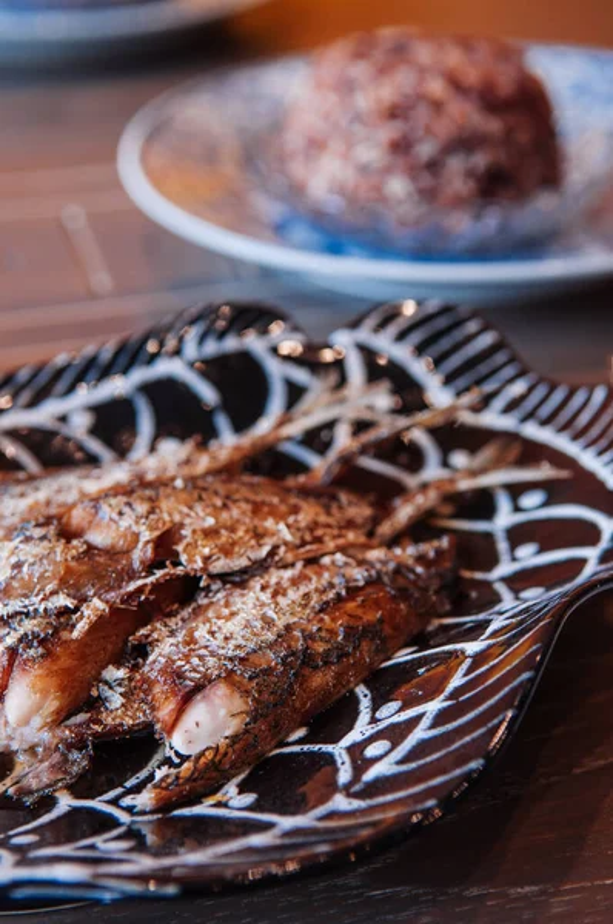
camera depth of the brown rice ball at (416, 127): 541mm
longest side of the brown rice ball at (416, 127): 93mm
